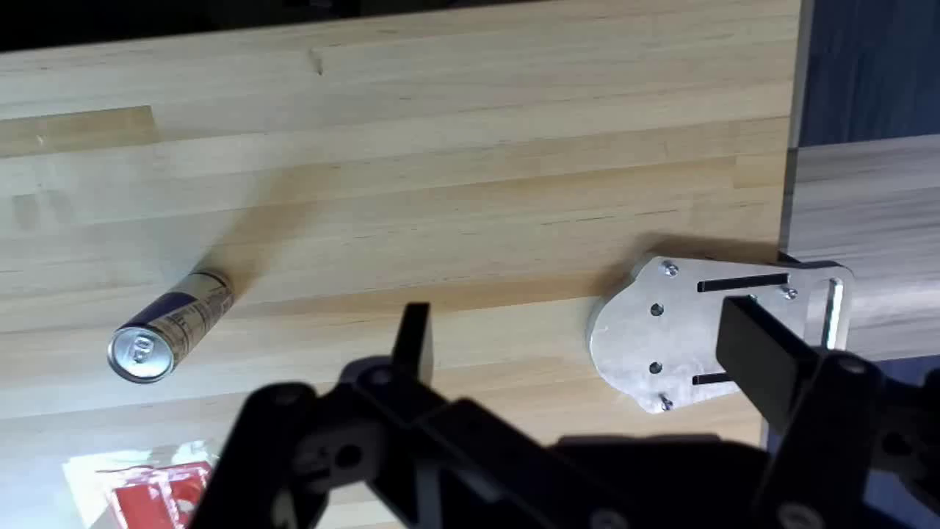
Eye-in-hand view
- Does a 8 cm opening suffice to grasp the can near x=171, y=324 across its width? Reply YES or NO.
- YES
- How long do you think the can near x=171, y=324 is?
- 13.6 cm
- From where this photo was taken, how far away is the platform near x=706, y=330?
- 57.5 cm
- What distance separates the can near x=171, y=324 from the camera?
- 43.8 cm
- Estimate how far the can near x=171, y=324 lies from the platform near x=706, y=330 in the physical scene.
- 51.5 cm
